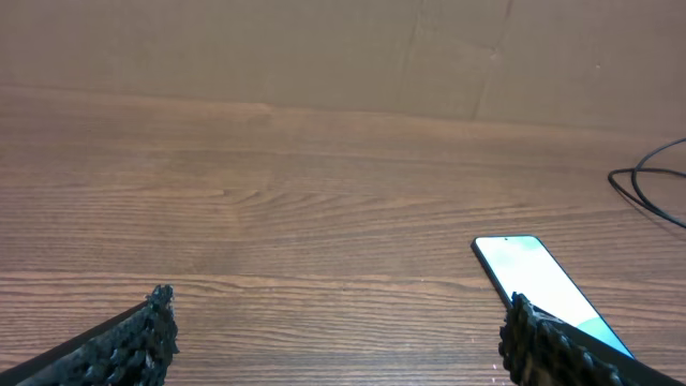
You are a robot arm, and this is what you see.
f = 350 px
(1) How far are the pincers' tips from the phone, in centimeters? A rough figure will do. Don't use digits.
Solution: Thirty centimetres
